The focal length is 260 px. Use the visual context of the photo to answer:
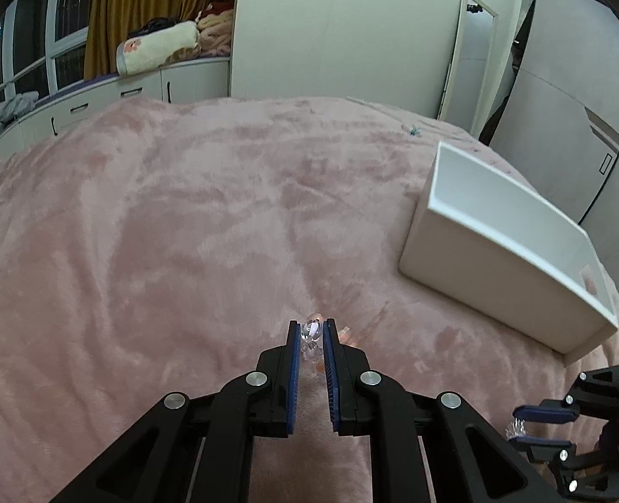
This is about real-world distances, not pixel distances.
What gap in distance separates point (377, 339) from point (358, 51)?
1306mm

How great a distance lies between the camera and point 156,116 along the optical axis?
0.407 m

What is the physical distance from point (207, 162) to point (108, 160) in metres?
0.142

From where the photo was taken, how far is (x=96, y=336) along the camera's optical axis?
0.134 m

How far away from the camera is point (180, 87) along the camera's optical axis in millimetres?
1065

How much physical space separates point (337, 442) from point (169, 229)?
222 mm

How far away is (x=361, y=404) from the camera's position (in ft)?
0.217

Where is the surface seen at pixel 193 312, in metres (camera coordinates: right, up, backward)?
(-0.082, -0.043, -0.171)

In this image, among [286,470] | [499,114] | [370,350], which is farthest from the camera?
[499,114]

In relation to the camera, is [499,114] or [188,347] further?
[499,114]

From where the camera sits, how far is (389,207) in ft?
1.069

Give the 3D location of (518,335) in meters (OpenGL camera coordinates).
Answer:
(0.244, -0.094, -0.221)

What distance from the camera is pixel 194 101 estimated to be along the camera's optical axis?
1.153 meters

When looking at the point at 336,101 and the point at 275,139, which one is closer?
the point at 275,139

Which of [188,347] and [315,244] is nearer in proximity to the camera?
[188,347]

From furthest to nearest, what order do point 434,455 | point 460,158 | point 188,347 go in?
1. point 460,158
2. point 188,347
3. point 434,455

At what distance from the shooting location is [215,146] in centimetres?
34.1

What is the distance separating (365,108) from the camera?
0.595 meters

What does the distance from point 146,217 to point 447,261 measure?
0.296m

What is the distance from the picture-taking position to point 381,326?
0.208 m

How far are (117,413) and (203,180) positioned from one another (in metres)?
0.249

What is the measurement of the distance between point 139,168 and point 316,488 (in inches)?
15.88

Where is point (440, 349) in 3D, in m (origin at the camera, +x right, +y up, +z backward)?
(0.116, -0.086, -0.200)
